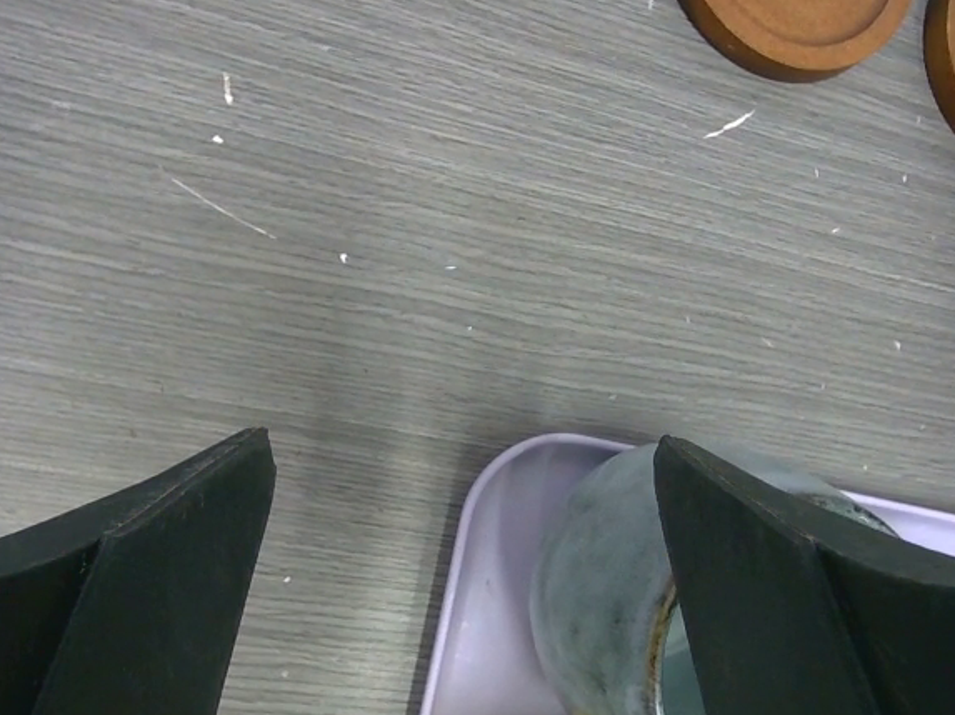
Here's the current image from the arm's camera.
Do you need to move left to be aligned with the coaster at (x=784, y=24)? (Y/N)
N
What's the approach distance from the fingertips to the coaster at (x=784, y=24) in cm?
18.3 centimetres
What's the distance between the gripper's fingertips and the lavender rectangular tray at (x=489, y=707) in cm?
12.0 centimetres
